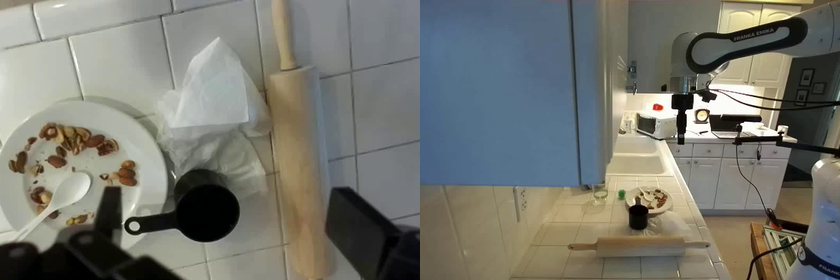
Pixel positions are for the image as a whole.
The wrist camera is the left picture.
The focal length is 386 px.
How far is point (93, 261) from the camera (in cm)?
10.5
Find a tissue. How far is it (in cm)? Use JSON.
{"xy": [214, 93], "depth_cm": 42.0}
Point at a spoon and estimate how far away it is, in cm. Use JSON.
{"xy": [72, 189], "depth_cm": 48.4}
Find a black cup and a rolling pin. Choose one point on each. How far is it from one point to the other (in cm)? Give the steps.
Black cup: at (208, 212), depth: about 45.3 cm
Rolling pin: at (298, 166), depth: about 46.4 cm
Difference across the image: about 12.2 cm
Depth difference = 46.4 - 45.3 = 1.1 cm
Straight-line distance = sqrt(difference across the image^2 + depth difference^2) = sqrt(12.2^2 + 1.1^2) = 12.2 cm
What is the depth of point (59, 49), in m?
0.45
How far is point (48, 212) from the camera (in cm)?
48.4
